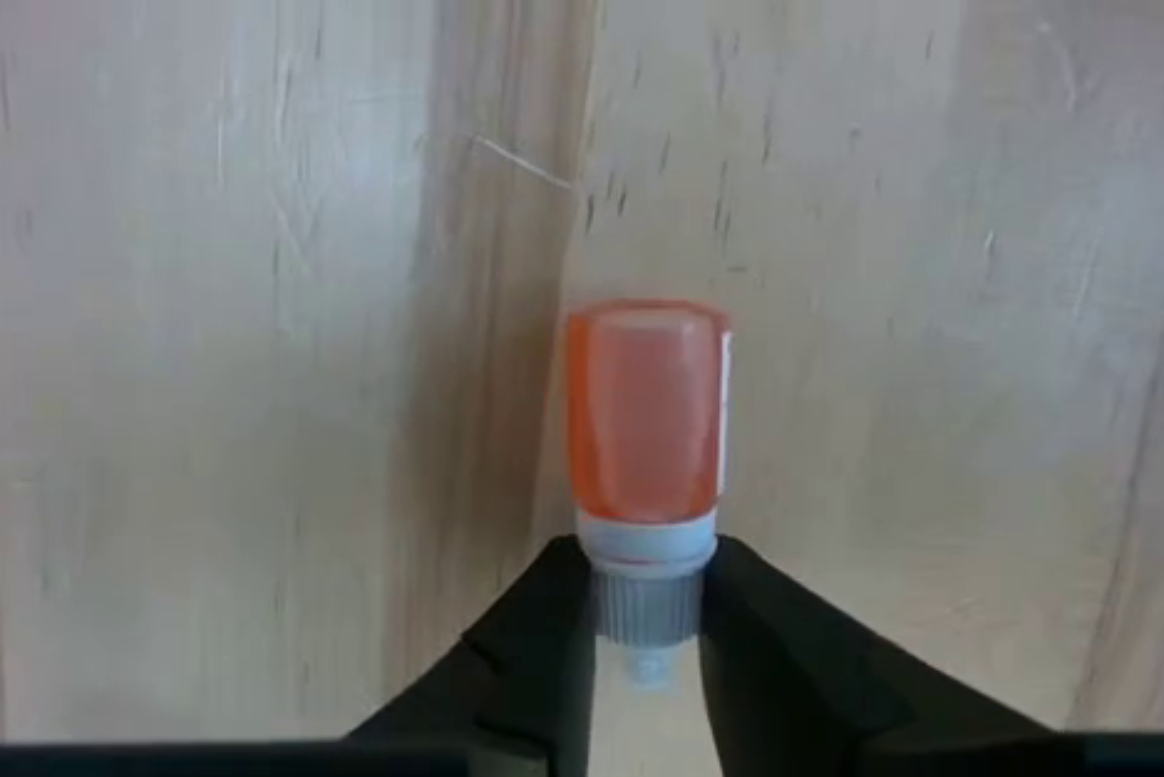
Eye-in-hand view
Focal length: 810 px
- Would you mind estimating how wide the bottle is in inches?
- 0.7 inches.
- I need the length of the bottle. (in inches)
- 2.0 inches.
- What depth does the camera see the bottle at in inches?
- 3.6 inches.
